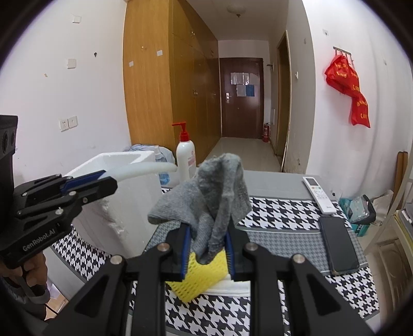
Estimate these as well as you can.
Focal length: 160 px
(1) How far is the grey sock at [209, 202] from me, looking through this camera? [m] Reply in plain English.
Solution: Roughly 0.102m from the viewpoint.
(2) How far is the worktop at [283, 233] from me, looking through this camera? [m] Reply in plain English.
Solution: Roughly 0.295m from the viewpoint.
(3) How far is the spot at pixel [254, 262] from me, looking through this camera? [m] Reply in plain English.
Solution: Roughly 0.069m from the viewpoint.
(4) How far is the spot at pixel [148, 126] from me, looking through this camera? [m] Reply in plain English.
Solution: Roughly 1.528m from the viewpoint.
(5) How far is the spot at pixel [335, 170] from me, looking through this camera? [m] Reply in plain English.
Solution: Roughly 1.104m from the viewpoint.
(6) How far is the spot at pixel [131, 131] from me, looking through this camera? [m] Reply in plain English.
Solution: Roughly 1.613m from the viewpoint.
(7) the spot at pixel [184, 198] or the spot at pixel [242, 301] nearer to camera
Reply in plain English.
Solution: The spot at pixel [184, 198] is closer.
